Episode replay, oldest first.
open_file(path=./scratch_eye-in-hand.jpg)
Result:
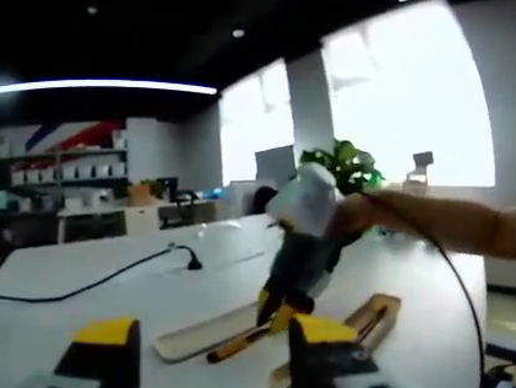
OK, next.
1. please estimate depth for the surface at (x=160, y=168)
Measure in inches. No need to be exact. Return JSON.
{"value_in": 199}
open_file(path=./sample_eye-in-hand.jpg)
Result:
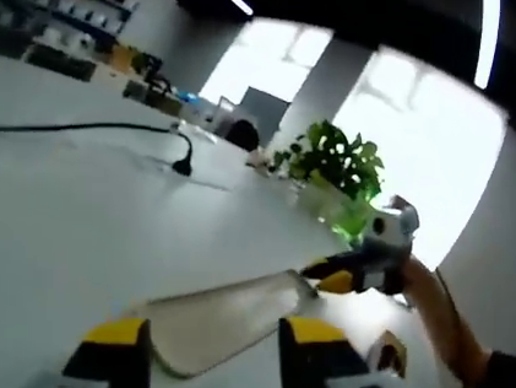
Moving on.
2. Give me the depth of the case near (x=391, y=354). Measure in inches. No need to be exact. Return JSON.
{"value_in": 9}
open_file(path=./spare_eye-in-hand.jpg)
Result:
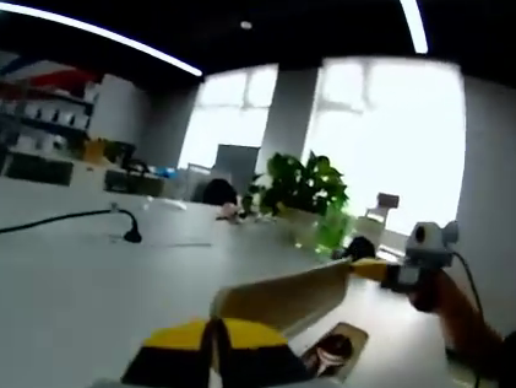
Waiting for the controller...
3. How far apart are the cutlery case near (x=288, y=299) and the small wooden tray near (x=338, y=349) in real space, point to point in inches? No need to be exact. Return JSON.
{"value_in": 5}
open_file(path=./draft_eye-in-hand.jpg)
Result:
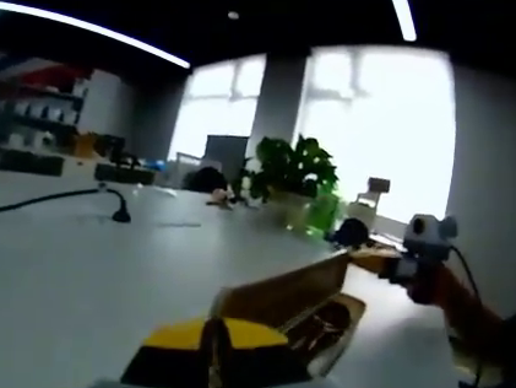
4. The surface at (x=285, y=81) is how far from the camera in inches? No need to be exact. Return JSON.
{"value_in": 117}
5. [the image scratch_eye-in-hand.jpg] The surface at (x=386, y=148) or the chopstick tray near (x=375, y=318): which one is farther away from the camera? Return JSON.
{"value": "surface at (x=386, y=148)"}
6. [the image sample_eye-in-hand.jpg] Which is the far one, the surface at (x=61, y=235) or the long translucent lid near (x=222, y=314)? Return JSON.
{"value": "long translucent lid near (x=222, y=314)"}
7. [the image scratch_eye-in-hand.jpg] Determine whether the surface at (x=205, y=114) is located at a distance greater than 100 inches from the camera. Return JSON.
{"value": true}
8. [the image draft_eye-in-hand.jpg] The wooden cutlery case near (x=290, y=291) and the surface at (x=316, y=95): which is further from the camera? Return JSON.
{"value": "surface at (x=316, y=95)"}
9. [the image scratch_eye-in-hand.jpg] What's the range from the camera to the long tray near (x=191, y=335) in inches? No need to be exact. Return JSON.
{"value_in": 12}
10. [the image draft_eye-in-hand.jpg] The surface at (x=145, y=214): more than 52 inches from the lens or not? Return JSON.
{"value": false}
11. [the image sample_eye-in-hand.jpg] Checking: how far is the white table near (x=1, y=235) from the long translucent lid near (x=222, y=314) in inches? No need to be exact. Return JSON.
{"value_in": 7}
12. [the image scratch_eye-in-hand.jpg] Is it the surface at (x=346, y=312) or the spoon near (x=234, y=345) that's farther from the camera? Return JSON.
{"value": "surface at (x=346, y=312)"}
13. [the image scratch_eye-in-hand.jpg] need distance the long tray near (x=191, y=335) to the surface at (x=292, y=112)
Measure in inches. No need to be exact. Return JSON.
{"value_in": 127}
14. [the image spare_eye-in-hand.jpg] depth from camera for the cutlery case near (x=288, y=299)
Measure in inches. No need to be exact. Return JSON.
{"value_in": 7}
